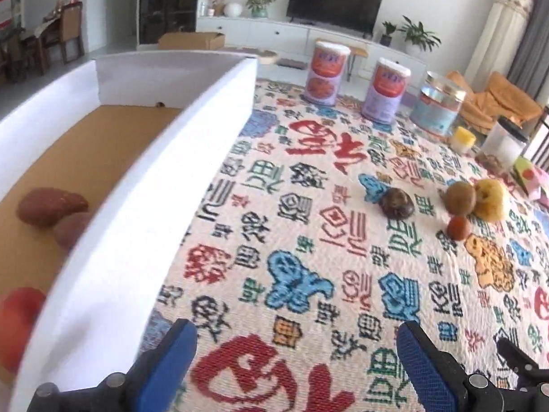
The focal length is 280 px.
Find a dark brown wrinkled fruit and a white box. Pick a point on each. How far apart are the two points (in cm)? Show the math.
Dark brown wrinkled fruit: pixel (396, 203), depth: about 29.6 cm
White box: pixel (128, 228), depth: about 13.9 cm
Difference in the image plane: about 21.3 cm
Depth difference = 29.6 - 13.9 = 15.7 cm
Total distance = sqrt(difference in the image plane^2 + depth difference^2) = sqrt(21.3^2 + 15.7^2) = 26.5 cm
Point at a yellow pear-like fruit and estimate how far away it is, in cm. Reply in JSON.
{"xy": [491, 200], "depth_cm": 31.1}
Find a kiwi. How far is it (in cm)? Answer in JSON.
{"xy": [461, 196], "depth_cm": 31.7}
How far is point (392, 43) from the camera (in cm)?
204.8
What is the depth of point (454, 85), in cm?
40.7
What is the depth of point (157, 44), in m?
2.185
